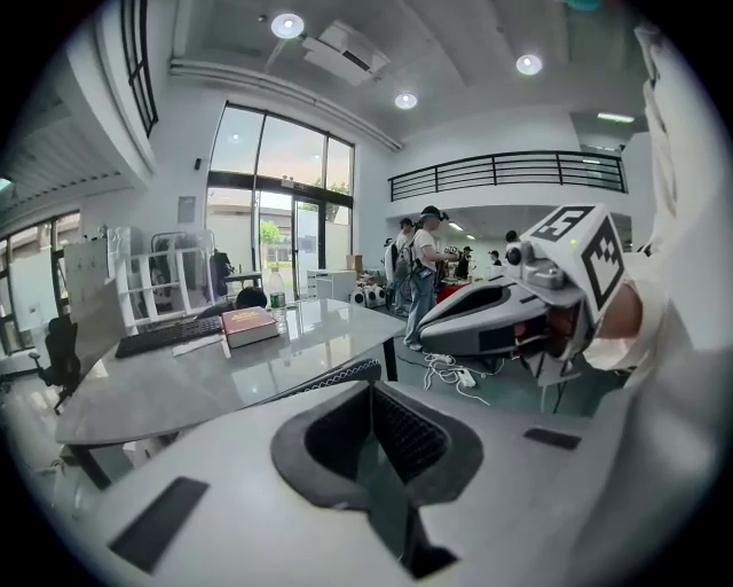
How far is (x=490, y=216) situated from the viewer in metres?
3.782

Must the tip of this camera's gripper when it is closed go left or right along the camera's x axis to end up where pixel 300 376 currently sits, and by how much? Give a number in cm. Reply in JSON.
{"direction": "left", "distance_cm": 17.2}

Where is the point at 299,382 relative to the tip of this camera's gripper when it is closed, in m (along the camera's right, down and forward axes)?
(-0.167, 0.146, 0.240)

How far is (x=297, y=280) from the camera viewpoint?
3.915 metres

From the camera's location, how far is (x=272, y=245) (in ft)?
11.286

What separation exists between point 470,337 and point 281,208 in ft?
14.286

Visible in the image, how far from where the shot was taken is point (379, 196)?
191.21 inches

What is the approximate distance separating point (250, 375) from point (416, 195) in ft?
17.466

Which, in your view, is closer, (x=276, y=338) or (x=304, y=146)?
(x=276, y=338)

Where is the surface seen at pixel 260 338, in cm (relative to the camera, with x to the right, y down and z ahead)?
(-36.7, 15.1, 51.6)

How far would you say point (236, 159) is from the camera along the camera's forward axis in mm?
2466

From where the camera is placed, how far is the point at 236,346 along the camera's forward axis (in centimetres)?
45.4

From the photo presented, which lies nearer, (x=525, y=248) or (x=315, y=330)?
(x=525, y=248)

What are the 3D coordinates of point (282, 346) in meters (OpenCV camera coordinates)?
(-0.277, 0.168, 0.501)

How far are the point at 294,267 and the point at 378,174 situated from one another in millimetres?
3738

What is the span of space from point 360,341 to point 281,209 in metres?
4.022

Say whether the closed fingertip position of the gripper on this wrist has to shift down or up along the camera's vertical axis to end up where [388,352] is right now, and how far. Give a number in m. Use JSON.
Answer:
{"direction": "down", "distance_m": 0.198}

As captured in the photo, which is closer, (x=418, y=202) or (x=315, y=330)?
(x=315, y=330)

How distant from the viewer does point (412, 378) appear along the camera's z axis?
145.6 centimetres

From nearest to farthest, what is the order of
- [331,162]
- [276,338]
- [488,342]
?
[488,342] → [276,338] → [331,162]

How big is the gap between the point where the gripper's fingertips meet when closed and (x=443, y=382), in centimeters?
160.7

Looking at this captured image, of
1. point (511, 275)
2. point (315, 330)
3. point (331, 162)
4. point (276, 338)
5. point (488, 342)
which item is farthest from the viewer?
point (331, 162)

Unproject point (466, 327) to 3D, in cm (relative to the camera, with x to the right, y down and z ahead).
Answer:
(7.1, 2.5, 11.7)

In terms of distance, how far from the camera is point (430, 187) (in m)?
4.186

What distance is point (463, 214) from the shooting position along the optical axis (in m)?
4.111

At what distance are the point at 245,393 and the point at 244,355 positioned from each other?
0.172 meters

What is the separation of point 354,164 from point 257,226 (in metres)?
3.256
